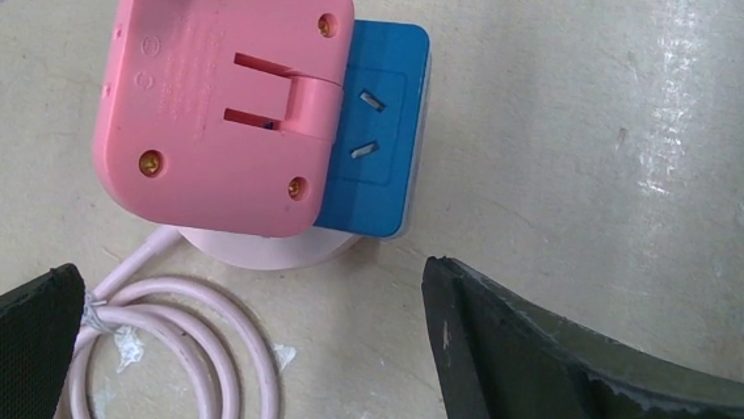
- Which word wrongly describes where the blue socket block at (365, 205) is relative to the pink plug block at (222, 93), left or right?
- left
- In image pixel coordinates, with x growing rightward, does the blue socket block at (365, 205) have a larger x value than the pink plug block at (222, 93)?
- yes
